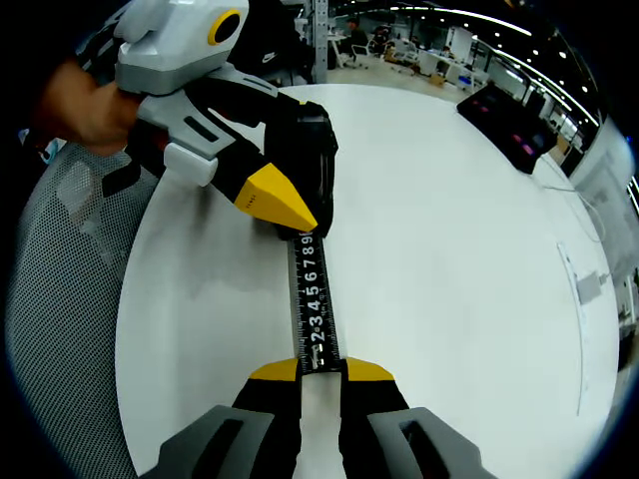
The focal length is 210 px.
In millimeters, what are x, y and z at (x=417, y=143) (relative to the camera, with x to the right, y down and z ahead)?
(128, -149, 234)

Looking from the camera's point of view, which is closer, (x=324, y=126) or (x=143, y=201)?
(x=324, y=126)

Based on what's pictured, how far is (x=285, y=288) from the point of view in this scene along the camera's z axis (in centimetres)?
14.8

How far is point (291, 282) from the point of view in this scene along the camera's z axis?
143mm

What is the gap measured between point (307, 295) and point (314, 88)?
41.4 cm

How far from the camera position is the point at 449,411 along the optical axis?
102 mm

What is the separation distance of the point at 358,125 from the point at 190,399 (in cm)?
34.9

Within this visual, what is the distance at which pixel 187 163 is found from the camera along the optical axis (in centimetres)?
9.0

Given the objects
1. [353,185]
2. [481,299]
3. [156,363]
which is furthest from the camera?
[353,185]

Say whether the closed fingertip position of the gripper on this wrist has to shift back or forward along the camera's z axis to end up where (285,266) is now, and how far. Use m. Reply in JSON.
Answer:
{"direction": "forward", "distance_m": 0.031}

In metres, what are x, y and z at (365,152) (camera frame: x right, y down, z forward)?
(0.050, -0.117, 0.217)

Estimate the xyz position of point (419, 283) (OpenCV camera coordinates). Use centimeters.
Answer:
(7.4, 2.2, 14.8)

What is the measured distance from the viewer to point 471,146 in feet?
0.826

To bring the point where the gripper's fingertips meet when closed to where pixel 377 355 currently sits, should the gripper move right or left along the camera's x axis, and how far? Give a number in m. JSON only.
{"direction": "right", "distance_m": 0.033}

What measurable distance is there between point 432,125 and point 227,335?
15.56 inches

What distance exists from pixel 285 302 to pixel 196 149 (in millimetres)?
113

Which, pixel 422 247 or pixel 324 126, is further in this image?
pixel 422 247

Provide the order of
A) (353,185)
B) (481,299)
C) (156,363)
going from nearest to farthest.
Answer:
1. (156,363)
2. (481,299)
3. (353,185)

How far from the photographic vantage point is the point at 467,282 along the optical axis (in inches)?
5.81

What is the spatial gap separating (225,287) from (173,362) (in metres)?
0.077

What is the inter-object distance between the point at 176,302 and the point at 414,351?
0.186 meters

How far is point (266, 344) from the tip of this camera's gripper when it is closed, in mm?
41

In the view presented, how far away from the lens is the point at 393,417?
0.159ft

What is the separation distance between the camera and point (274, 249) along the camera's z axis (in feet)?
0.535

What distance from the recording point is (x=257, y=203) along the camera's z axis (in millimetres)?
117

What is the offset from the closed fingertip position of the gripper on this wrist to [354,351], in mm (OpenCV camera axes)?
(18, 2, 1)

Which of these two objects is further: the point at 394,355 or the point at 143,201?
the point at 143,201
